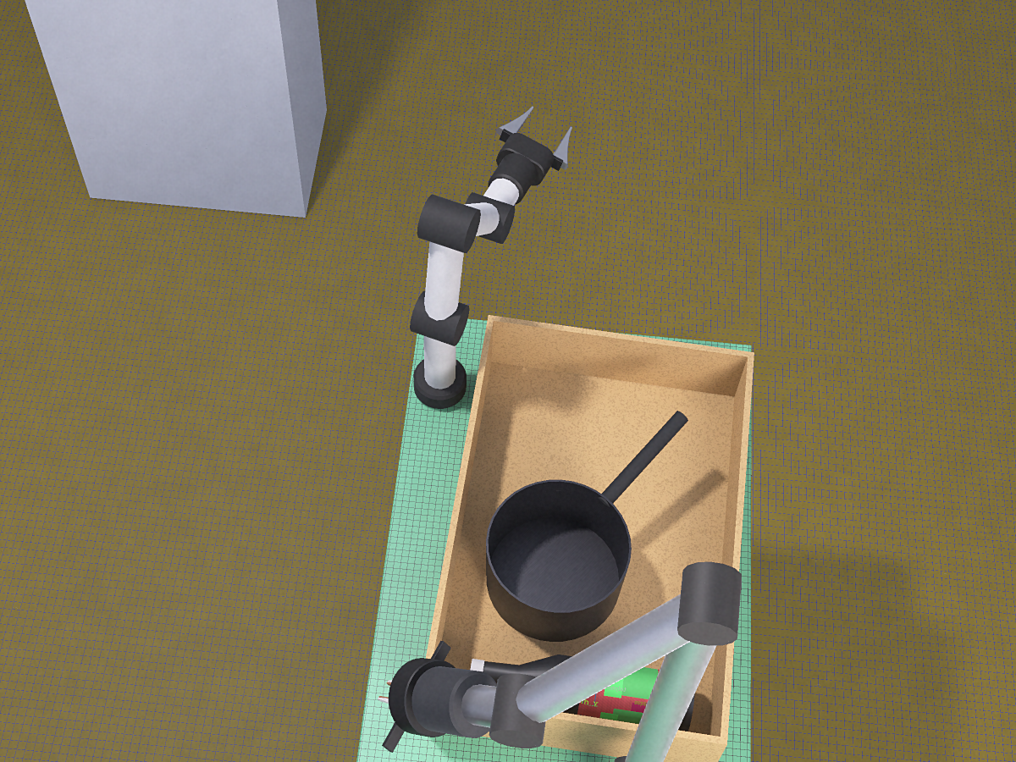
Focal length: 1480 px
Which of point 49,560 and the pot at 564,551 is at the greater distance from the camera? Point 49,560.
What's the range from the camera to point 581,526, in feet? Approx. 7.1 ft.
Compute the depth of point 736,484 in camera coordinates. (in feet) Approx. 6.9 ft.
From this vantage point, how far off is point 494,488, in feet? Approx. 7.2 ft.
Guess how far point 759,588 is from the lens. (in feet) Approx. 9.8 ft.
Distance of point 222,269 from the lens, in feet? Approx. 10.9 ft.
